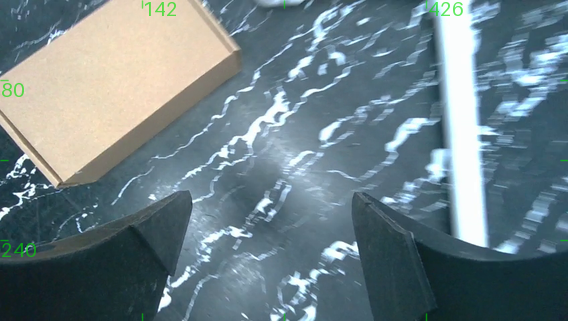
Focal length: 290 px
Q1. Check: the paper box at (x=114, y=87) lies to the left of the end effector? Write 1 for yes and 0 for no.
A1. 1

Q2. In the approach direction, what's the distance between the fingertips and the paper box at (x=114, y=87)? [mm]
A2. 114 millimeters

